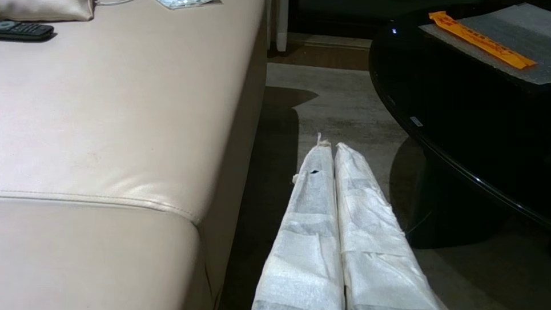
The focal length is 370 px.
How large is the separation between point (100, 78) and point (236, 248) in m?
0.486

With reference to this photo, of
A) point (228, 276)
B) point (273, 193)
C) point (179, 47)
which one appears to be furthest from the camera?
point (273, 193)

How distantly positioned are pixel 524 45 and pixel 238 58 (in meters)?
0.643

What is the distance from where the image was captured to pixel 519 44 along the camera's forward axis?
81.7 centimetres

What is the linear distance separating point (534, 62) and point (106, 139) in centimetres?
81.3

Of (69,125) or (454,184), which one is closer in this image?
(69,125)

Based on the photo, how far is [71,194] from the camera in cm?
44.2

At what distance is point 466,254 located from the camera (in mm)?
894

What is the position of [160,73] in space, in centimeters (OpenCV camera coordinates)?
(-19.4, -13.6, 64.3)

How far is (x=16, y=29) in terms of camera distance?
28.15 inches

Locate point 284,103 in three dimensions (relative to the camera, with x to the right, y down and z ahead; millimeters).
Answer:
(35, -195, 1416)

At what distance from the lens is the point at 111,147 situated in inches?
19.78

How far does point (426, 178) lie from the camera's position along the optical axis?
0.745 m

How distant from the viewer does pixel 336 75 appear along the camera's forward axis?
1.586 m

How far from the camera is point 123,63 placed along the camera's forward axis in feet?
2.175

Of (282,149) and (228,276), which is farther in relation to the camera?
(282,149)

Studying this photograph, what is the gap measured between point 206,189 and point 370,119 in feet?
3.240

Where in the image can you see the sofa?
(74,135)
